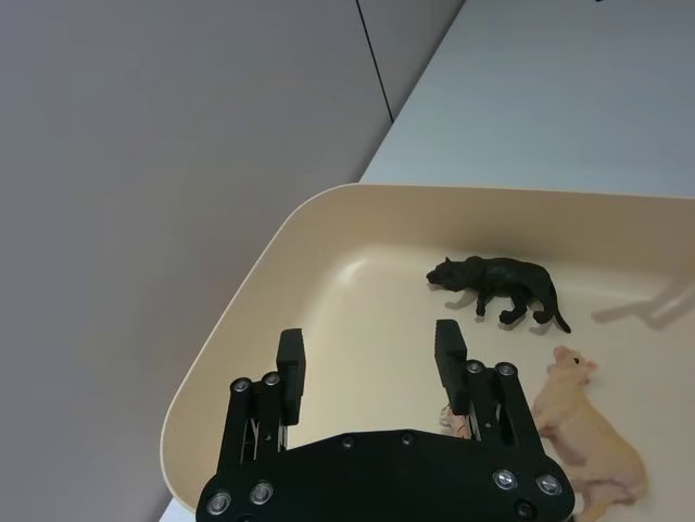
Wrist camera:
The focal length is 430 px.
Who's closer to the camera, the point at x=111, y=207 or the point at x=444, y=501? Tell me briefly.
=> The point at x=444, y=501 is closer.
Who's closer to the camera, the point at x=531, y=293 or the point at x=417, y=452? Tell me briefly.
=> The point at x=417, y=452 is closer.
Who's closer to the camera, the point at x=514, y=433 or the point at x=223, y=201? Tell me briefly.
=> The point at x=514, y=433 is closer.
Next, the distance between the point at x=111, y=207 and the point at x=531, y=293. Tell me briefly.
=> The distance is about 27.7 centimeters.
How far does the point at x=393, y=398 lie from the point of view of this shot? Tell me briefly.
=> Roughly 30.0 centimeters.
Work out how far the point at x=444, y=501 is from the point at x=417, y=452. Tell me briefly.
=> roughly 1.6 centimeters
